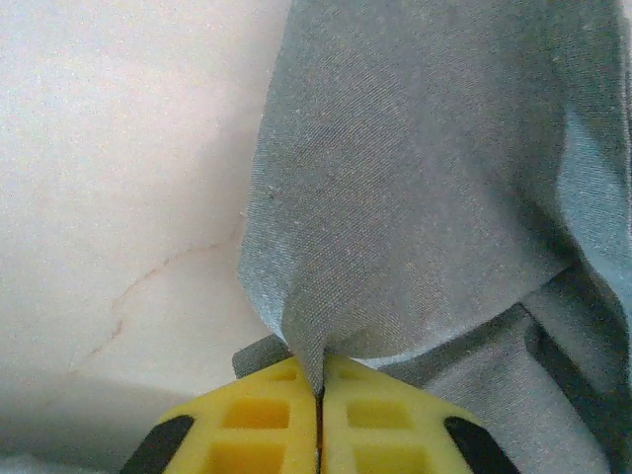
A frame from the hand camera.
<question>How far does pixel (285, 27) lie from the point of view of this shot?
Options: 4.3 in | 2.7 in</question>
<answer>4.3 in</answer>
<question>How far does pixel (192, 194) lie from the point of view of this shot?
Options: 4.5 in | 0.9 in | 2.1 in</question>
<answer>4.5 in</answer>
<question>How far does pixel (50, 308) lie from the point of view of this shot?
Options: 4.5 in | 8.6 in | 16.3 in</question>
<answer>4.5 in</answer>
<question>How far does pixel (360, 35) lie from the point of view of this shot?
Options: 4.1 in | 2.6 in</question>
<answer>4.1 in</answer>
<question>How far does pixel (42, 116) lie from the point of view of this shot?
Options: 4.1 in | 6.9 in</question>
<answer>4.1 in</answer>
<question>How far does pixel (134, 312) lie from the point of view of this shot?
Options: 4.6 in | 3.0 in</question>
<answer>4.6 in</answer>
